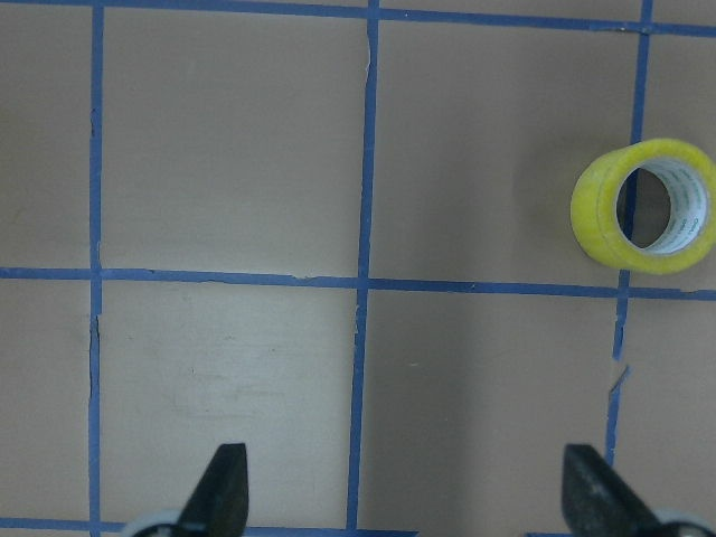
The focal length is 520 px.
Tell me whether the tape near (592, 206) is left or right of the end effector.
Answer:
Right
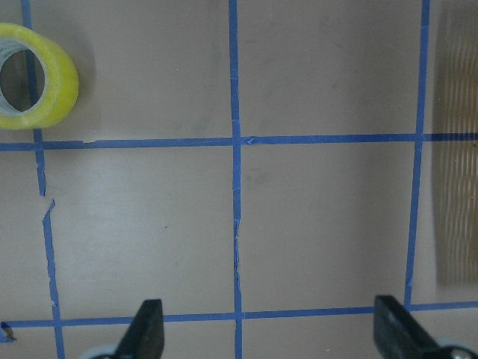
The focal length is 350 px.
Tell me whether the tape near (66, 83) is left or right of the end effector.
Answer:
Left
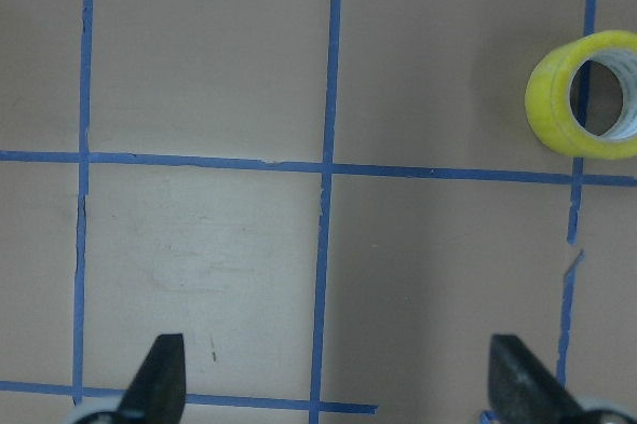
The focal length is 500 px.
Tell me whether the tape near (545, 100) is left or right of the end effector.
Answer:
Right
